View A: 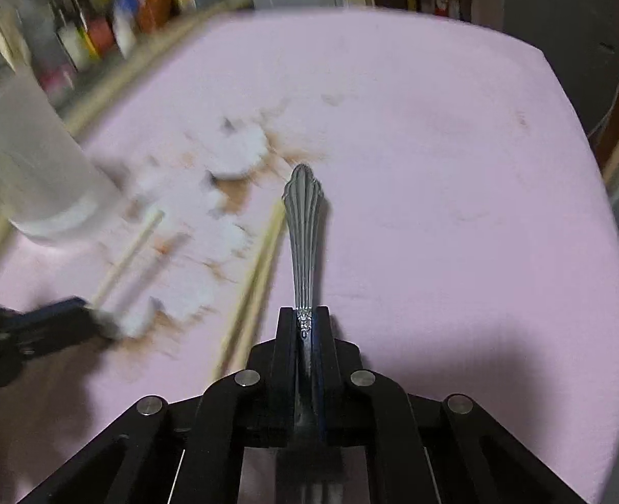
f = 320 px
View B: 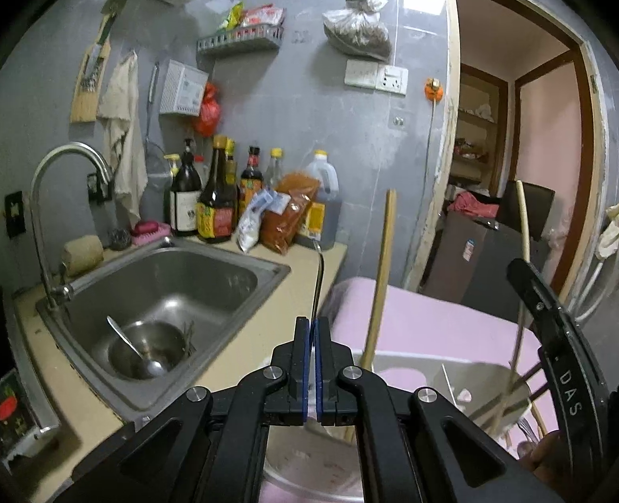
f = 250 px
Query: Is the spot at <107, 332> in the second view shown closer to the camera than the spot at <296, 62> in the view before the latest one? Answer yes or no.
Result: no
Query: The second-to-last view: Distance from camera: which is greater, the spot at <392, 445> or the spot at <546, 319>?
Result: the spot at <546, 319>
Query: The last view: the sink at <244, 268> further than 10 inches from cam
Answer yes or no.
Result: yes
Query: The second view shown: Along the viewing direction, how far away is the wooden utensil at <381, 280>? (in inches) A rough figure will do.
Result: roughly 6 inches
